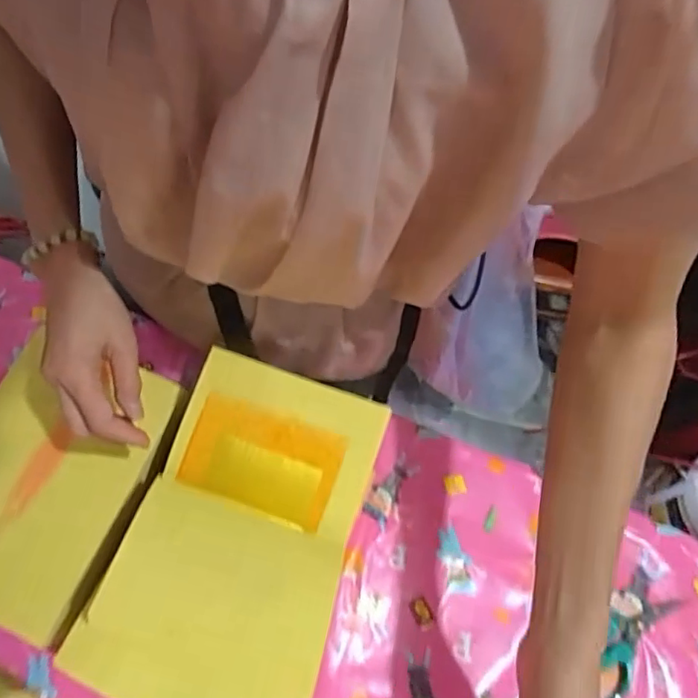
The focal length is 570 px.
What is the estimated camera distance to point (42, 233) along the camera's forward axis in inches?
15.10

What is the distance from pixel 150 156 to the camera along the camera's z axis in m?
0.274

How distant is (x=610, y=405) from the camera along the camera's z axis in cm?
40.4

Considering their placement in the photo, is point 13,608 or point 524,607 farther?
point 524,607

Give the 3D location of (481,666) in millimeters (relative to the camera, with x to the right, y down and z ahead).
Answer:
(116, 285, 543)

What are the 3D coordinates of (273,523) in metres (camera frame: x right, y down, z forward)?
(-0.062, 0.138, 0.455)

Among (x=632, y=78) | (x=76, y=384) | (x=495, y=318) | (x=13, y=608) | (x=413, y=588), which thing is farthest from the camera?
(x=495, y=318)

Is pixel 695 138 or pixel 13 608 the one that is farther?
pixel 13 608

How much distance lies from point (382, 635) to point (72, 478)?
1.039 ft

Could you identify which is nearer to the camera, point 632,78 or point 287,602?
point 632,78

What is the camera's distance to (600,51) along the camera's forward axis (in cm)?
21.3

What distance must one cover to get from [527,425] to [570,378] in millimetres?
997

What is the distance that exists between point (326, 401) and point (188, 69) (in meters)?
0.294

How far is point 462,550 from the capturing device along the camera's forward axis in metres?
0.586

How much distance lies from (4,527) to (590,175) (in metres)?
0.486

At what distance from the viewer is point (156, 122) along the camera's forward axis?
0.251 m

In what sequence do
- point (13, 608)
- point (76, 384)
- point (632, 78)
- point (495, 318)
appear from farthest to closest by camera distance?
point (495, 318) → point (13, 608) → point (76, 384) → point (632, 78)

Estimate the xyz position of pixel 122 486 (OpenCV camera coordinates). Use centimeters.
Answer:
(-20.2, 12.2, 49.0)

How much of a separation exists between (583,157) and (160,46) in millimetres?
184

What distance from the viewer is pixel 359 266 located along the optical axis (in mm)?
324

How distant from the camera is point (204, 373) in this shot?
467 millimetres

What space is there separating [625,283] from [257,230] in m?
0.230

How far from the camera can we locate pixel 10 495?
0.460 metres
